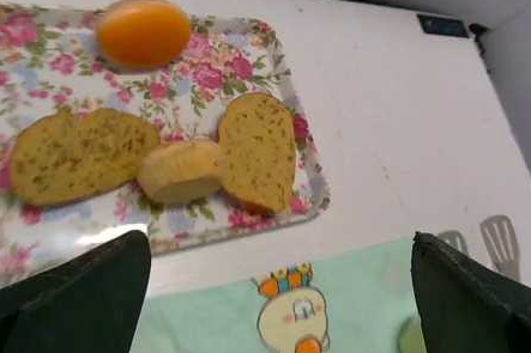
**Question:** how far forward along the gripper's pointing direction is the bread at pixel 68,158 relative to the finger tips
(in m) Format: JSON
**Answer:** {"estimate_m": 0.137}

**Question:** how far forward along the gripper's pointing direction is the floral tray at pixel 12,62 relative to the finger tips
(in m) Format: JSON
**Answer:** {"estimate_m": 0.217}

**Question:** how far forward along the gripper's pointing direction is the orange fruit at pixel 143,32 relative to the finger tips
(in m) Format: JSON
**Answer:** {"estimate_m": 0.251}

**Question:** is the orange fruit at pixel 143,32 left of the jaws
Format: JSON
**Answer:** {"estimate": true}

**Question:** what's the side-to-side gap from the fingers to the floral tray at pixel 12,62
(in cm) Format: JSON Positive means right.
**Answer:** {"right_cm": -21.2}

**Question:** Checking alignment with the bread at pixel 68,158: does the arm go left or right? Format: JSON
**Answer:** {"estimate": "left"}

